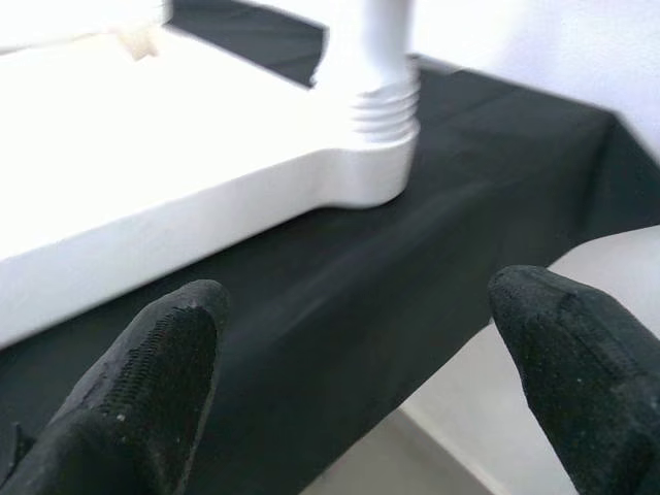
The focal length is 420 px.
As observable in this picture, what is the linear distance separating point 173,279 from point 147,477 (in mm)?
125

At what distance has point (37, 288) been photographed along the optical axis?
138mm

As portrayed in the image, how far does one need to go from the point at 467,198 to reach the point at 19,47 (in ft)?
1.115

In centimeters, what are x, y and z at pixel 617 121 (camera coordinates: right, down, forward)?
(23.6, -10.6, 35.3)

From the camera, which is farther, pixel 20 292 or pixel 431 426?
pixel 431 426

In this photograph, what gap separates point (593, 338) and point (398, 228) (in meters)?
0.156

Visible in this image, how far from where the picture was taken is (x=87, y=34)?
0.331 m

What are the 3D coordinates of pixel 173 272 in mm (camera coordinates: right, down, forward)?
(-69, 11, 179)

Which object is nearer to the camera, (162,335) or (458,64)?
(162,335)

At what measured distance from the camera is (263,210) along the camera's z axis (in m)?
0.194

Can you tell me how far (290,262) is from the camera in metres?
0.196

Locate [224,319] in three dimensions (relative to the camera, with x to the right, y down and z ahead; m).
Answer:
(-0.025, 0.016, 0.095)

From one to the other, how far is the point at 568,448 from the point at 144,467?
0.069 m

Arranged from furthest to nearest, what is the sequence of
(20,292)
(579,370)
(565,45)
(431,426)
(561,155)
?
(431,426) → (565,45) → (561,155) → (20,292) → (579,370)

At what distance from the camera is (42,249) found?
0.130 m

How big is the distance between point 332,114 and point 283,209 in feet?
0.165

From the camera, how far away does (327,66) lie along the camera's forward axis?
0.194m

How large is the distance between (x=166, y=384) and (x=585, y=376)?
67 millimetres

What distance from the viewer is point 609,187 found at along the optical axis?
37.1 cm

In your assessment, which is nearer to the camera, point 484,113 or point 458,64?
point 484,113

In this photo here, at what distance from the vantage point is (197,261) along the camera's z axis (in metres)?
0.189

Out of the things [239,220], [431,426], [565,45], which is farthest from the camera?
[431,426]

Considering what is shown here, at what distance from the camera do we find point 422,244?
0.731 feet
